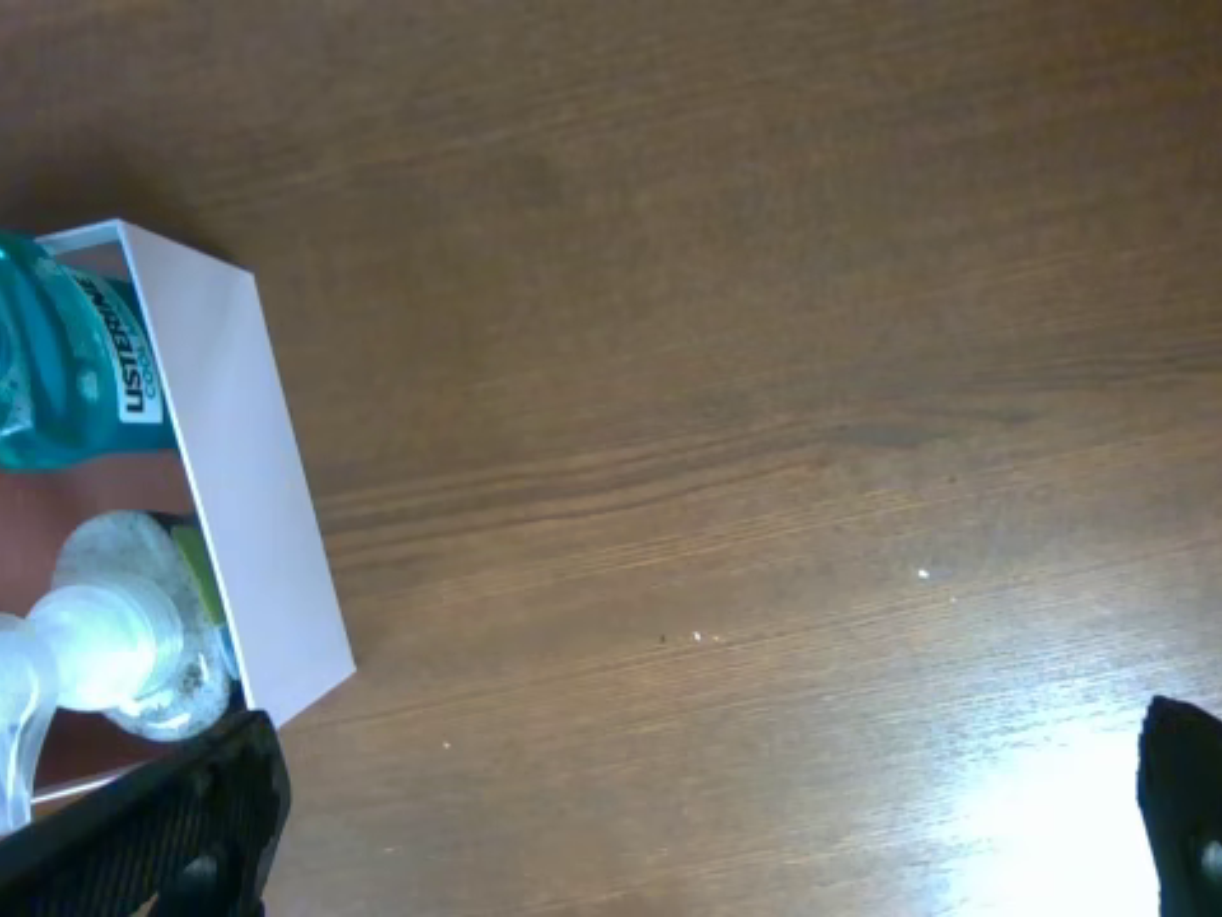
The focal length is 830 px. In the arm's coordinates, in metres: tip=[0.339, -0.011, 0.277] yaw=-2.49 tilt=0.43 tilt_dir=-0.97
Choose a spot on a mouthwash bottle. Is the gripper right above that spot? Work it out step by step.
Mouthwash bottle: at (11, 332)
Where the gripper would land: (669, 533)
Gap right in the picture ≈ -0.196 m
Gap up in the picture ≈ 0.071 m
Picture right, in the arm's axes = (cos(yaw), sin(yaw)) = (cos(-2.49), sin(-2.49)) = (-0.795, -0.606)
Picture up, in the arm's axes = (-sin(yaw), cos(yaw)) = (0.606, -0.795)
Move = gap right * picture right + gap up * picture up = -0.196 * (-0.795, -0.606) + 0.071 * (0.606, -0.795) = (0.199, 0.062) m
Goal = tip + move = (0.339, -0.011) + (0.199, 0.062) = (0.538, 0.051) m
Distance to move = sqrt(0.199^2 + 0.062^2) = 0.208 m
Lined up (within 0.02 m)? 0.208 >= 0.02, so no
